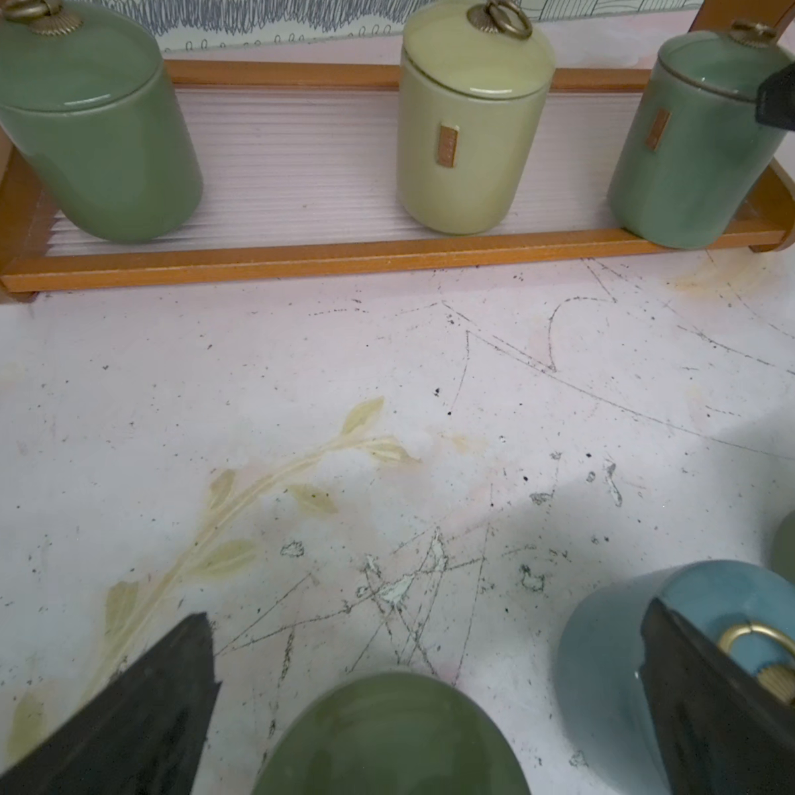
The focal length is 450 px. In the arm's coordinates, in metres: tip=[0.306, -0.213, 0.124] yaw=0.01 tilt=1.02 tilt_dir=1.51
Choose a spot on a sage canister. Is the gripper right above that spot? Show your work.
Sage canister: pixel (477, 59)
Where the gripper would land: (403, 659)
Gap right in the image ≈ 0.021 m
Gap up in the image ≈ 0.224 m
Image right, in the arm's axes = (cos(yaw), sin(yaw)) = (cos(0.01), sin(0.01)) = (1.000, 0.010)
Image up, in the arm's axes = (-sin(yaw), cos(yaw)) = (-0.010, 1.000)
Move = gap right * image right + gap up * image up = 0.021 * (1.000, 0.010) + 0.224 * (-0.010, 1.000) = (0.019, 0.224) m
Target = tip + move = (0.306, -0.213) + (0.019, 0.224) = (0.325, 0.011) m
Length of the move = sqrt(0.019^2 + 0.224^2) = 0.225 m
Lined up (within 0.02 m)? 0.225 >= 0.02, so no
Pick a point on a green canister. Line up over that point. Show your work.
Green canister: pixel (66, 70)
Where the gripper would land: (403, 659)
Gap right in the image ≈ -0.153 m
Gap up in the image ≈ 0.196 m
Image right, in the arm's axes = (cos(yaw), sin(yaw)) = (cos(0.01), sin(0.01)) = (1.000, 0.010)
Image up, in the arm's axes = (-sin(yaw), cos(yaw)) = (-0.010, 1.000)
Move = gap right * image right + gap up * image up = -0.153 * (1.000, 0.010) + 0.196 * (-0.010, 1.000) = (-0.155, 0.194) m
Target = tip + move = (0.306, -0.213) + (-0.155, 0.194) = (0.151, -0.019) m
Length of the move = sqrt((-0.155)^2 + 0.194^2) = 0.248 m
Already lined up (within 0.02 m)? 0.248 >= 0.02, so no
